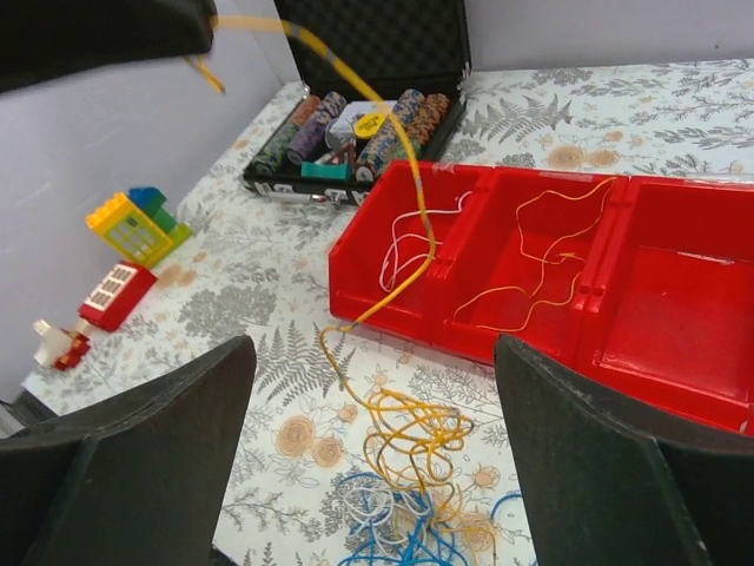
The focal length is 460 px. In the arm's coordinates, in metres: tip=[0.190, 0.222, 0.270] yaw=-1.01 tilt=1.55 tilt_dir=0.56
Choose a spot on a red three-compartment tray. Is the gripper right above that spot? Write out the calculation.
Red three-compartment tray: pixel (653, 282)
Going straight down, the gripper lands at: (499, 522)
Offset right in the picture ≈ 0.163 m
Offset up in the picture ≈ 0.177 m
Picture right, in the arm's axes = (cos(yaw), sin(yaw)) = (cos(-1.01), sin(-1.01)) = (0.532, -0.847)
Picture up, in the arm's axes = (-sin(yaw), cos(yaw)) = (0.847, 0.532)
Move = offset right · picture right + offset up · picture up = 0.163 · (0.532, -0.847) + 0.177 · (0.847, 0.532) = (0.237, -0.044) m
New position = tip + move = (0.190, 0.222) + (0.237, -0.044) = (0.427, 0.178) m
Length of the move = √(0.237² + (-0.044)²) = 0.241 m
Lined up (within 0.02 m)? 0.241 ≥ 0.02, so no
